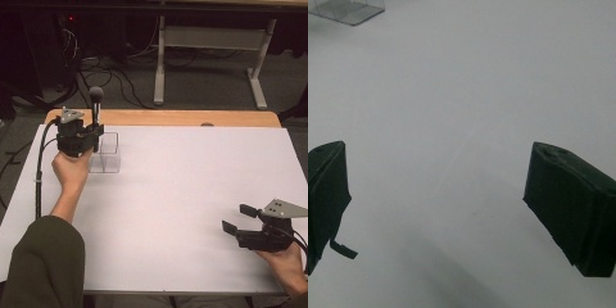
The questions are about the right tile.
1. What depth does the camera see the spot at (512, 267) at (inches)? Just the number.
5.6
2. How far away from the viewer does the spot at (602, 178) sit (inches)? Just the number.
3.3
3. Camera-to-spot at (324, 89) range (inches)? Just the number.
9.8
